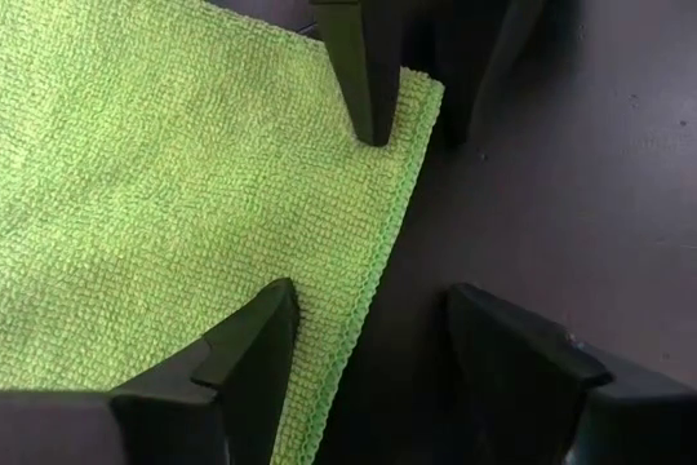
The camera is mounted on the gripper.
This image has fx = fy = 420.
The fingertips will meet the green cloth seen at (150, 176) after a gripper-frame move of 6.4 cm to the left, 3.0 cm up and 2.4 cm forward.
